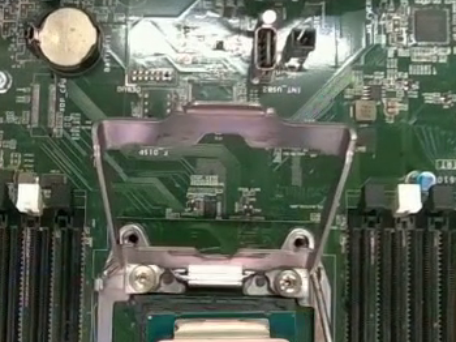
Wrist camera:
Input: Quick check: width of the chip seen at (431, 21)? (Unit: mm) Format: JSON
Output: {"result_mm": 12}
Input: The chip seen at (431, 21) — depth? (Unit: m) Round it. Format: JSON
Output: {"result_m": 0.17}
